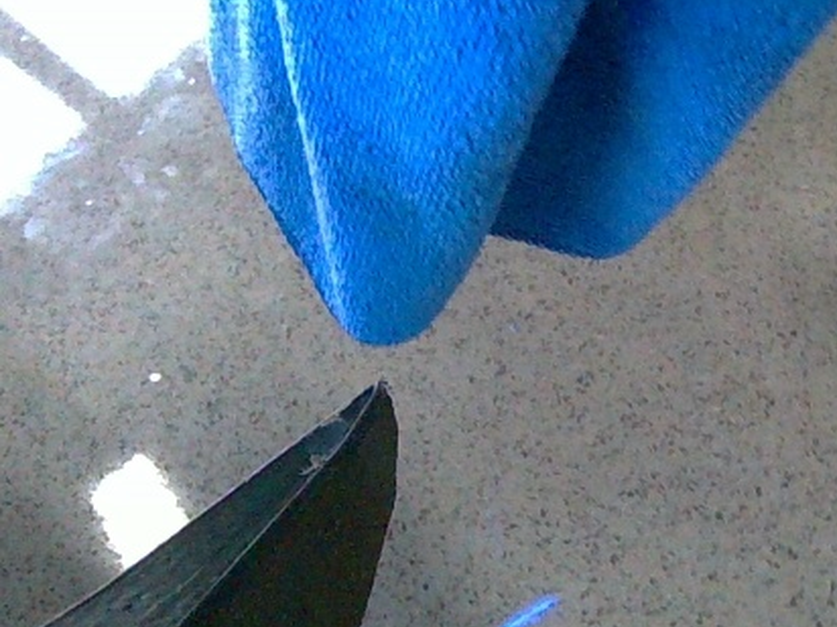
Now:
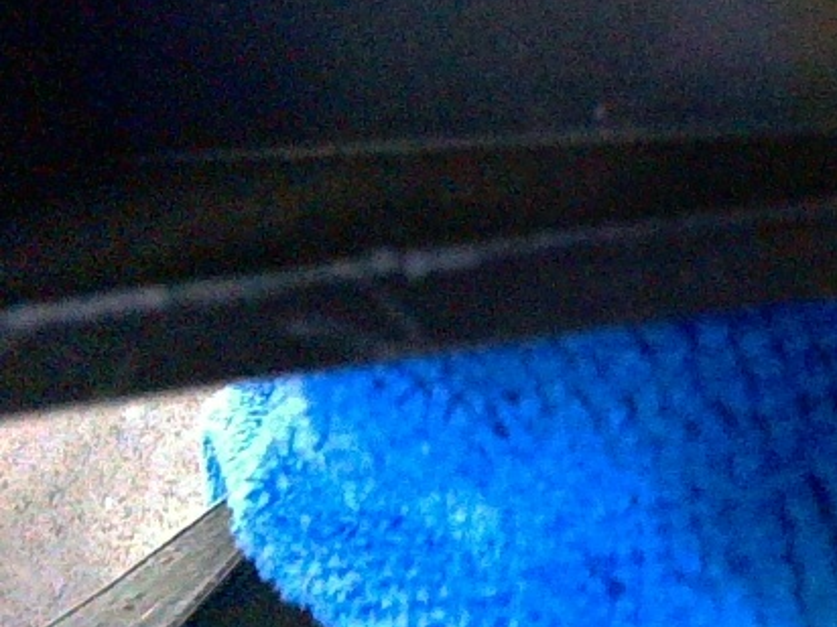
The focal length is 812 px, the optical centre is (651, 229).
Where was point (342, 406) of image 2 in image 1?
moved
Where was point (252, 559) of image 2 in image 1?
moved
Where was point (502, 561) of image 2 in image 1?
out of view
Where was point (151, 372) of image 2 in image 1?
moved
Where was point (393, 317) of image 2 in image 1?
moved
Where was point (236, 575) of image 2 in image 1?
on the gripper
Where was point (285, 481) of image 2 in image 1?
moved
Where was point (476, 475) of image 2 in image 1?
out of view
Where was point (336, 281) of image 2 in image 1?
out of view
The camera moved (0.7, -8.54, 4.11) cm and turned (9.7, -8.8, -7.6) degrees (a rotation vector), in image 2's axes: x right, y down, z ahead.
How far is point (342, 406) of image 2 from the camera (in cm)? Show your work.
Same point in image 1: it moved, so can't triangulate
Estimated depth ≈ 7.0 cm
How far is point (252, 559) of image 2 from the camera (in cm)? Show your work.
Same point in image 1: it moved, so can't triangulate
Estimated depth ≈ 7.0 cm
